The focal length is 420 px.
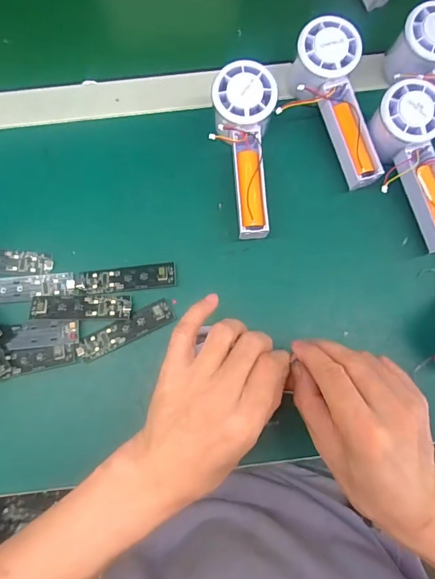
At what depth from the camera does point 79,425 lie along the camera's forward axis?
377mm

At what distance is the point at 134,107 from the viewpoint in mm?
433

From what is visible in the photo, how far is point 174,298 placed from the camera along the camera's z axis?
394 mm

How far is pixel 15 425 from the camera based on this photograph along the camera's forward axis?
0.378 metres

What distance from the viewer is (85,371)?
381mm

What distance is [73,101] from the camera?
17.22 inches

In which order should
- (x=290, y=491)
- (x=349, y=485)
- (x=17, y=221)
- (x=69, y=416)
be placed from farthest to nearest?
(x=290, y=491)
(x=17, y=221)
(x=69, y=416)
(x=349, y=485)

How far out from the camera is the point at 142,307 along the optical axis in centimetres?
38.9

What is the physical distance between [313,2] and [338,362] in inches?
19.01

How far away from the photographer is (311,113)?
0.425 meters

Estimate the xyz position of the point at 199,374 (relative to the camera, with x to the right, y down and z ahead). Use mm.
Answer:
(-12, 56, 280)

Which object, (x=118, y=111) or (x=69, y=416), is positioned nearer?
(x=69, y=416)

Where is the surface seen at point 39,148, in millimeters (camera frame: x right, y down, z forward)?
(-180, -143, 427)

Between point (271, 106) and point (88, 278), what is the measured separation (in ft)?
0.748

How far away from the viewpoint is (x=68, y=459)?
1.227ft

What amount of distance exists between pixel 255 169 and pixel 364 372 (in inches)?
8.11

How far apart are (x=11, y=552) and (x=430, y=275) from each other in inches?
15.76

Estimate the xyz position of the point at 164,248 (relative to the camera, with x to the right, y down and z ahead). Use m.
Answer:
(-0.050, -0.039, 0.403)

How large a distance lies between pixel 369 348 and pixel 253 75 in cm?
26.5

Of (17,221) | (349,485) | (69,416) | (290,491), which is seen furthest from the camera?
(290,491)

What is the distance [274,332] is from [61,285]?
0.671 feet

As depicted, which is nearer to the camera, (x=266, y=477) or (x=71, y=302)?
(x=71, y=302)
